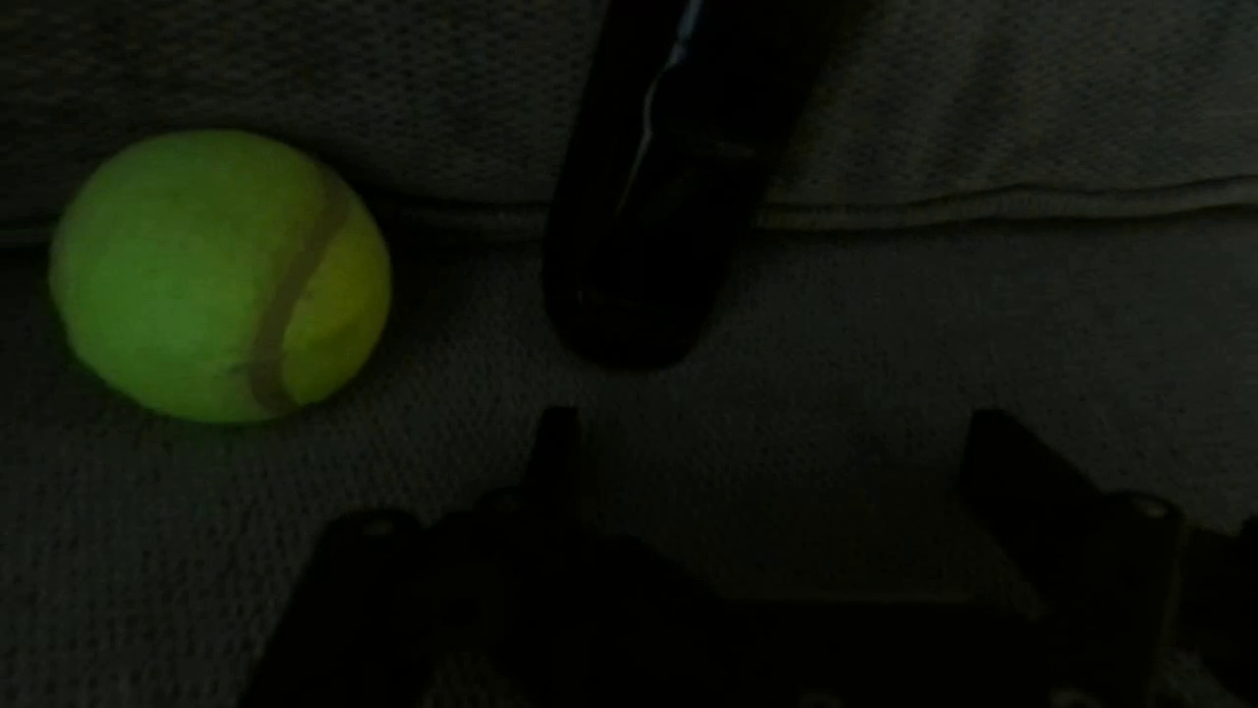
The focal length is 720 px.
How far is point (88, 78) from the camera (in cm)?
13.9
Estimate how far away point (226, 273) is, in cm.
13.2
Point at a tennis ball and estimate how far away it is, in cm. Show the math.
Pixel: (220, 268)
Endpoints: (220, 130), (220, 422)
Apparent size = 422 - 130 = 292 px
Real size ≈ 5.7 cm
Distance from the camera = focal length * real size / apparent size = 720 * 5.7 / 292 = 14.1 cm
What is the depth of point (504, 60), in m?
0.15
